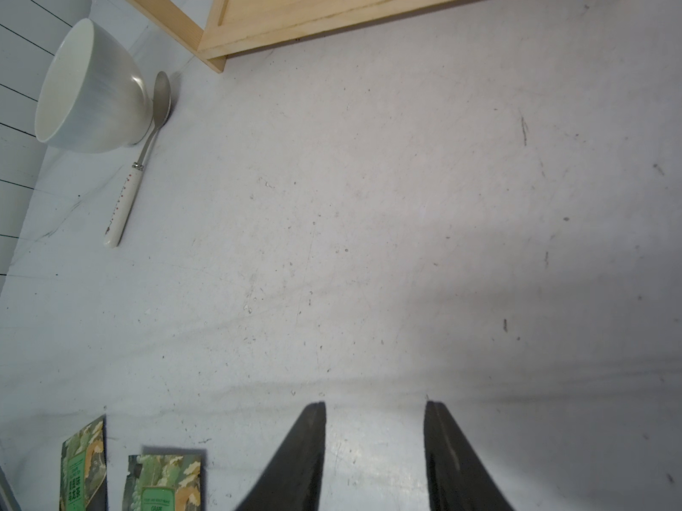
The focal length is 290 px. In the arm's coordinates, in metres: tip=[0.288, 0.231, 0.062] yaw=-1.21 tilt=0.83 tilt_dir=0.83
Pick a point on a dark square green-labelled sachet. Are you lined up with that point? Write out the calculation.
Dark square green-labelled sachet: at (162, 486)
Spot straight below the gripper: (421, 394)
Offset right in the image ≈ -0.187 m
Offset up in the image ≈ -0.070 m
Image right, in the arm's axes = (cos(yaw), sin(yaw)) = (cos(-1.21), sin(-1.21)) = (0.353, -0.936)
Image up, in the arm's axes = (-sin(yaw), cos(yaw)) = (0.936, 0.353)
Move = offset right * image right + offset up * image up = -0.187 * (0.353, -0.936) + (-0.070) * (0.936, 0.353) = (-0.132, 0.150) m
Target = tip + move = (0.288, 0.231) + (-0.132, 0.150) = (0.156, 0.381) m
Distance to move = sqrt((-0.132)^2 + 0.150^2) = 0.200 m
Lined up (within 0.02 m)? 0.200 >= 0.02, so no
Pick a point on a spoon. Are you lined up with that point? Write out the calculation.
Spoon: at (162, 94)
Spot straight below the gripper: (421, 394)
Offset right in the image ≈ -0.268 m
Offset up in the image ≈ 0.253 m
Image right, in the arm's axes = (cos(yaw), sin(yaw)) = (cos(-1.21), sin(-1.21)) = (0.353, -0.936)
Image up, in the arm's axes = (-sin(yaw), cos(yaw)) = (0.936, 0.353)
Move = offset right * image right + offset up * image up = -0.268 * (0.353, -0.936) + 0.253 * (0.936, 0.353) = (0.142, 0.340) m
Target = tip + move = (0.288, 0.231) + (0.142, 0.340) = (0.430, 0.571) m
Distance to move = sqrt(0.142^2 + 0.340^2) = 0.368 m
Lined up (within 0.02 m)? 0.368 >= 0.02, so no
